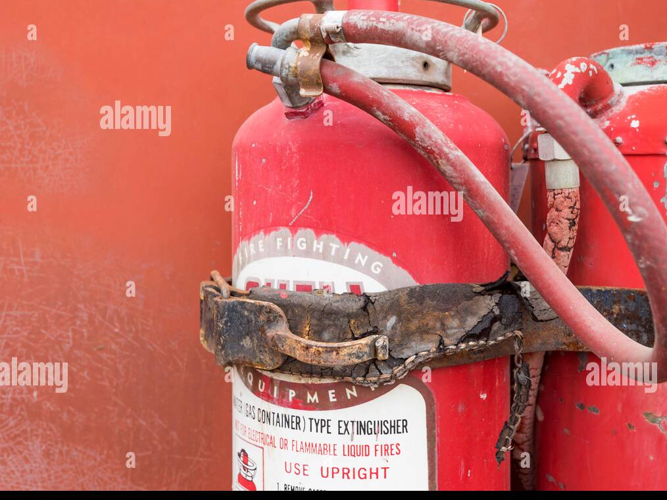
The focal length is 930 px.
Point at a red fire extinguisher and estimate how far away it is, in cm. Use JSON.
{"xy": [400, 238], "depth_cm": 58.0}
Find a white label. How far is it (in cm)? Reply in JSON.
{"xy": [327, 408], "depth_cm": 57.9}
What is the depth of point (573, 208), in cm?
63.1
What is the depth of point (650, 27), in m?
0.797
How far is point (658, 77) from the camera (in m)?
0.655
